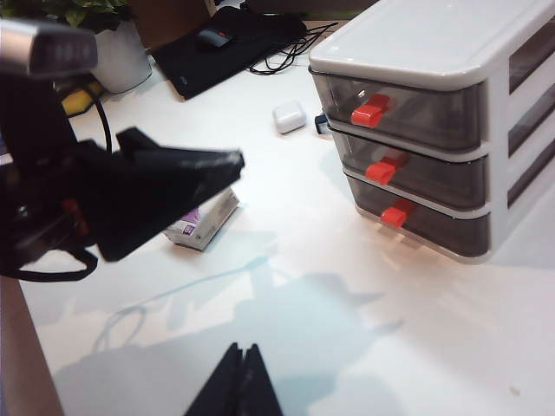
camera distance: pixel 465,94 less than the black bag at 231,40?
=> Yes.
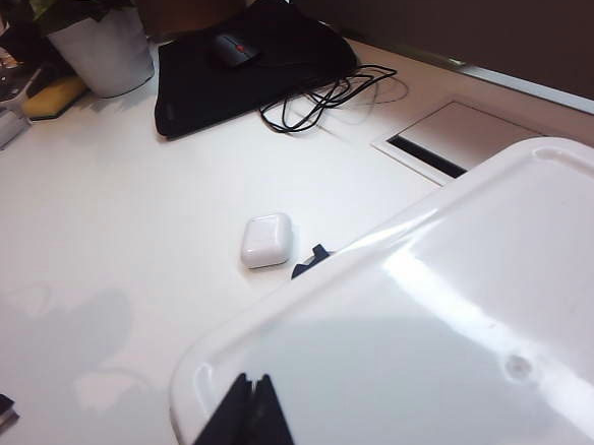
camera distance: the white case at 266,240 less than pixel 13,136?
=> Yes.
